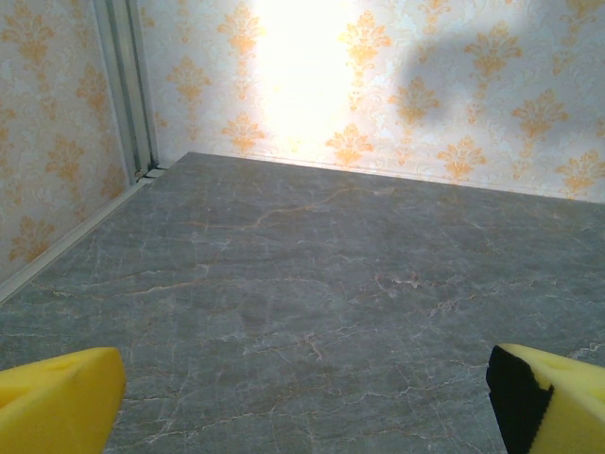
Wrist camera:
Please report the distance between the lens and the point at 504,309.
It's roughly 28.4 centimeters from the lens.

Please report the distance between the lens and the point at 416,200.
It's roughly 43.7 centimeters from the lens.

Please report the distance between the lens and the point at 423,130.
It's roughly 45.9 centimeters from the lens.

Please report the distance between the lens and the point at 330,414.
It's roughly 20.7 centimeters from the lens.

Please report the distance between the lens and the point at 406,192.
It's roughly 45.3 centimeters from the lens.

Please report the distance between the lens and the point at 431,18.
It's roughly 39.9 centimeters from the lens.

